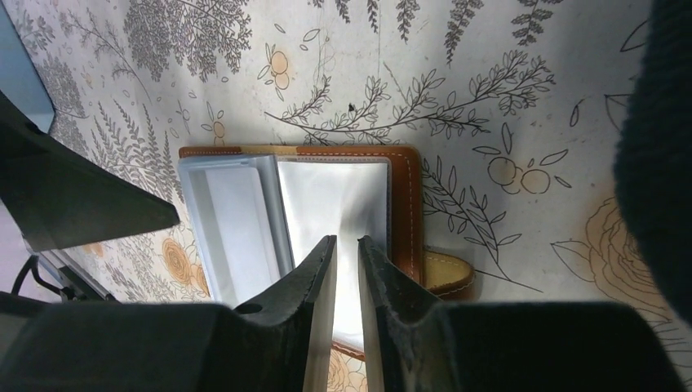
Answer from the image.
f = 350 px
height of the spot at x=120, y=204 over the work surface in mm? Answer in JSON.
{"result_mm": 48}
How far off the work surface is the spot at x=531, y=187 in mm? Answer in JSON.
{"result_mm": 0}
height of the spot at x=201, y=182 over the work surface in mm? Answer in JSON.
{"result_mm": 16}
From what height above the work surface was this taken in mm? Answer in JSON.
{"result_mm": 120}
